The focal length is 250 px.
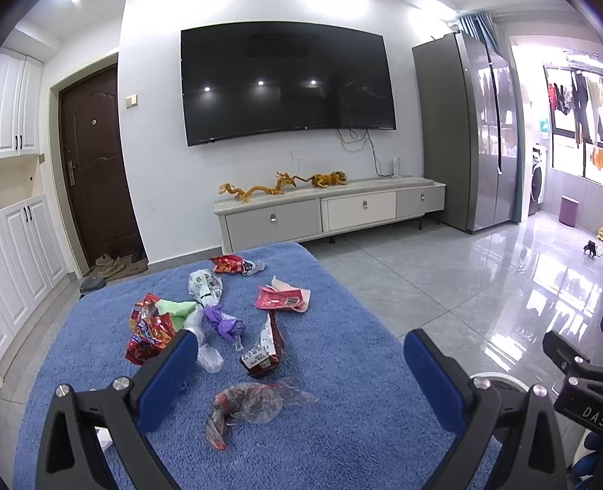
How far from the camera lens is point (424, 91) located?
1.702 metres

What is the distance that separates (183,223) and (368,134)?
153.4cm

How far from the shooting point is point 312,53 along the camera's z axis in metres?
1.341

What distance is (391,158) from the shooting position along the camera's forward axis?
1.900 meters

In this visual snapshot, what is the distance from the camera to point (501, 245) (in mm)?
1482

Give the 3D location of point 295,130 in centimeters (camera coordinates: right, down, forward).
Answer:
(-3.9, -77.4, 152.9)

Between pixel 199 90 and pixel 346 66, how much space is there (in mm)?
1047

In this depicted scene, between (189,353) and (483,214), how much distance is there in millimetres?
2239

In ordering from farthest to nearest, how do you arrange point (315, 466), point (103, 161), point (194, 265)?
point (103, 161)
point (194, 265)
point (315, 466)

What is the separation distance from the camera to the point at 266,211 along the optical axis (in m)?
1.423

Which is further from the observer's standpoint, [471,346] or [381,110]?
[381,110]

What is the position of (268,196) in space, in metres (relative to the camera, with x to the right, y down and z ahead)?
(-0.206, -0.305, 1.516)

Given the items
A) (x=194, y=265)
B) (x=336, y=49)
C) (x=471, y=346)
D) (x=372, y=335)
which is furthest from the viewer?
(x=336, y=49)

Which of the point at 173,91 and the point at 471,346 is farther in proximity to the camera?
the point at 173,91

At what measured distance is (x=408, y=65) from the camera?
1638 millimetres

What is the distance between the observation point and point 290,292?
13.42 inches

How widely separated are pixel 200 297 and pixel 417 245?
1.581 m

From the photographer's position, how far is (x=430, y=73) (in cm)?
153.9

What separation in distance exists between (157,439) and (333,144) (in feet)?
6.070

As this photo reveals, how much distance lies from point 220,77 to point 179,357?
1653mm

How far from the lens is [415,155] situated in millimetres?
1971

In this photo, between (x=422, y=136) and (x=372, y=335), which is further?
(x=422, y=136)

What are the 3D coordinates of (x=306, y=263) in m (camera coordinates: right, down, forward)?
(0.010, 0.036, 0.476)
